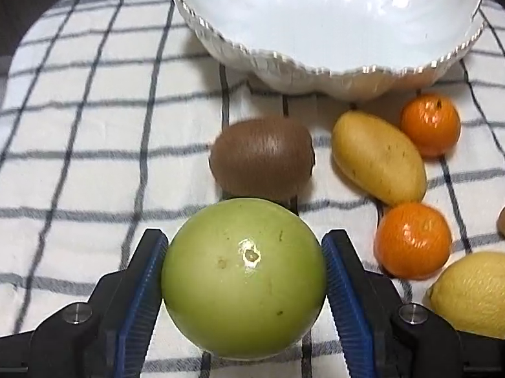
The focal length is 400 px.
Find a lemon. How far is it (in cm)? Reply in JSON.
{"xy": [487, 292], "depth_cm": 16.1}
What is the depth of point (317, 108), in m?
0.312
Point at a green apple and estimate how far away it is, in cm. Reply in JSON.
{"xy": [243, 269], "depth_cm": 9.1}
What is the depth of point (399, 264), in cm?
20.2
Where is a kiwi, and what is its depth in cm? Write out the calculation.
Location: (261, 157)
Edges: (211, 149), (314, 163)
Apparent span = sqrt((314 - 211)**2 + (163 - 149)**2) = 104 px
Actual span ~ 6.2 cm
Depth = focal length * actual span / apparent span = 400 * 6.2 / 104 = 23.8 cm
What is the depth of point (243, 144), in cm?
23.0
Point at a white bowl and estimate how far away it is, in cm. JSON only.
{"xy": [344, 12], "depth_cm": 39.6}
